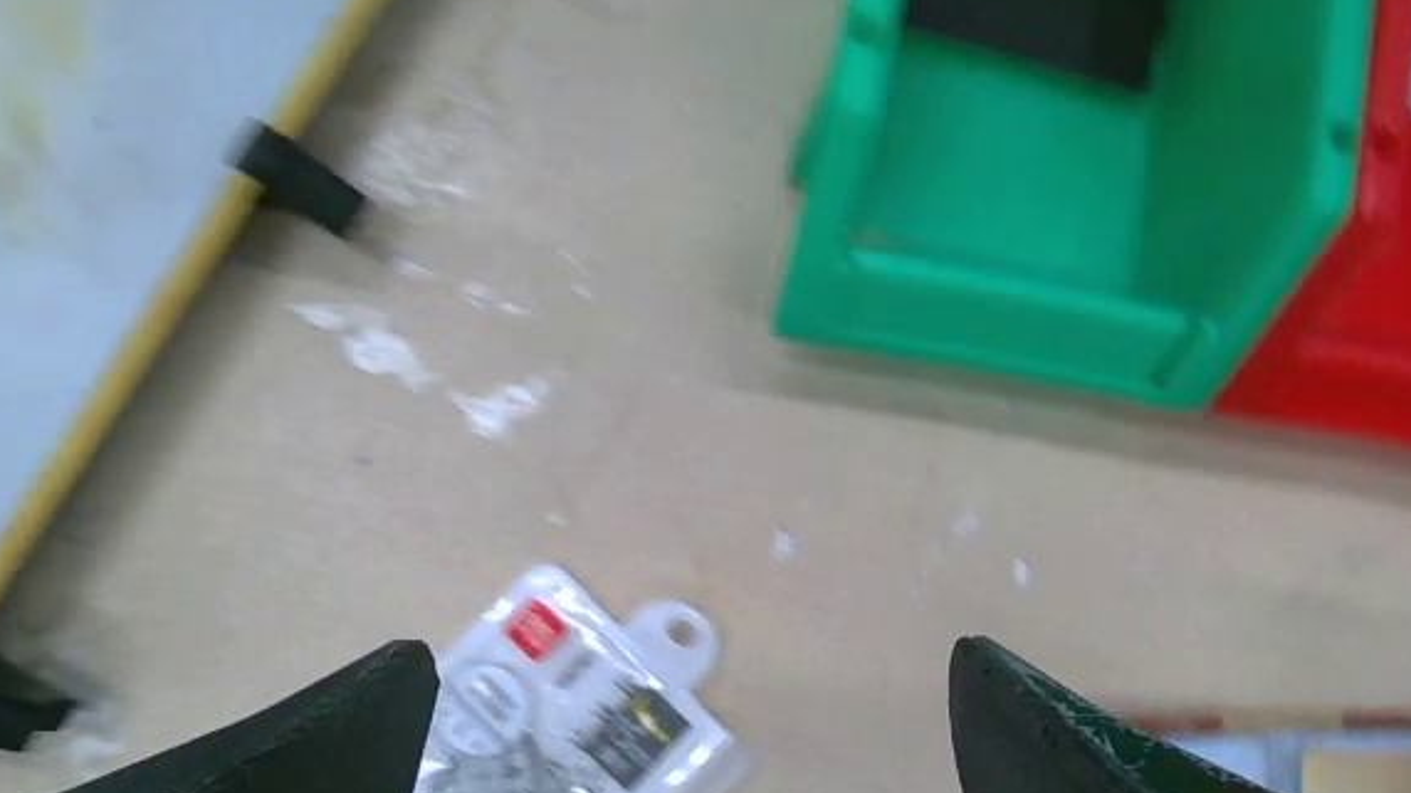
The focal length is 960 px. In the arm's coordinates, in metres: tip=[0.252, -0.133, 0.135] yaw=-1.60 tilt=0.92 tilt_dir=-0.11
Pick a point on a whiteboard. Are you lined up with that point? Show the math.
Whiteboard: at (117, 33)
Going straight down, the gripper lands at: (659, 626)
Offset right in the picture: about -0.125 m
Offset up in the picture: about 0.136 m
Picture right, in the arm's axes = (cos(yaw), sin(yaw)) = (cos(-1.60), sin(-1.60)) = (-0.029, -1.000)
Picture up, in the arm's axes = (-sin(yaw), cos(yaw)) = (1.000, -0.029)
Move = offset right * picture right + offset up * picture up = -0.125 * (-0.029, -1.000) + 0.136 * (1.000, -0.029) = (0.140, 0.121) m
Goal = tip + move = (0.252, -0.133) + (0.140, 0.121) = (0.392, -0.012) m
Length of the move = sqrt(0.140^2 + 0.121^2) = 0.185 m
Lined up (within 0.02 m)? 0.185 >= 0.02, so no
